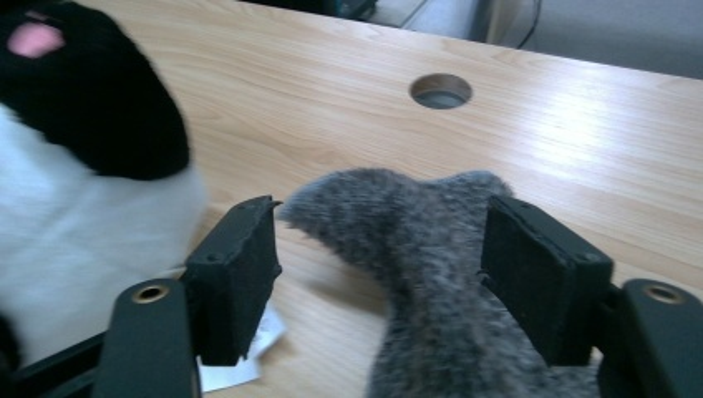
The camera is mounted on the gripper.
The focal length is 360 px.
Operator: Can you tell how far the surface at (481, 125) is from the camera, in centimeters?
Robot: 26.1 centimeters.
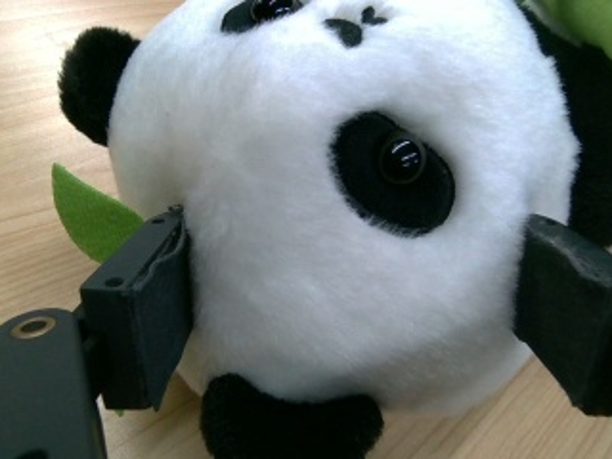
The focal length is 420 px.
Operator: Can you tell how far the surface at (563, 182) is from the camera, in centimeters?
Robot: 8.9 centimeters.
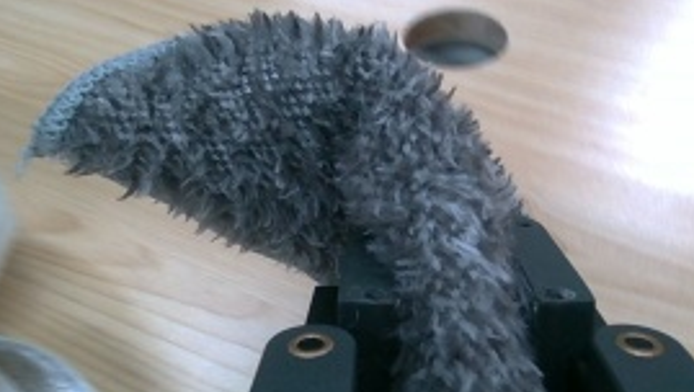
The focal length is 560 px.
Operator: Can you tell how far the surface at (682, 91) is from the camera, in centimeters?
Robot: 22.7 centimeters.
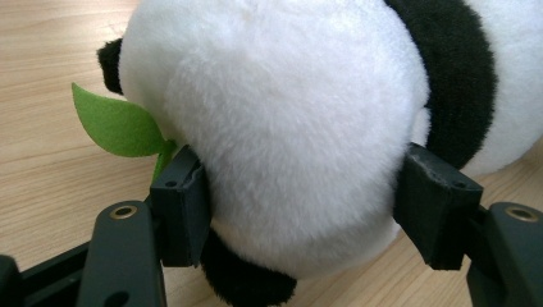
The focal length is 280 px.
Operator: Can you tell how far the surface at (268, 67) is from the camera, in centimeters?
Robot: 8.9 centimeters.
